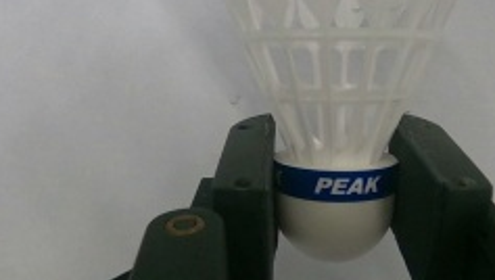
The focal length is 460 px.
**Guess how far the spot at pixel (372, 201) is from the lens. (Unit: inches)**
~3.5 inches.

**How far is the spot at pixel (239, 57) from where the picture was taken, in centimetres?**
~14.1 centimetres.

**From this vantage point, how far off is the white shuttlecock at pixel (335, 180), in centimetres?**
~8.6 centimetres.

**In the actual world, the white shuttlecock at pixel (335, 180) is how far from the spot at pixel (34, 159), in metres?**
~0.104 metres.

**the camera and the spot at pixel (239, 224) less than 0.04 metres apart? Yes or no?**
No.

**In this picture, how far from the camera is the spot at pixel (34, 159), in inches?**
~5.9 inches.

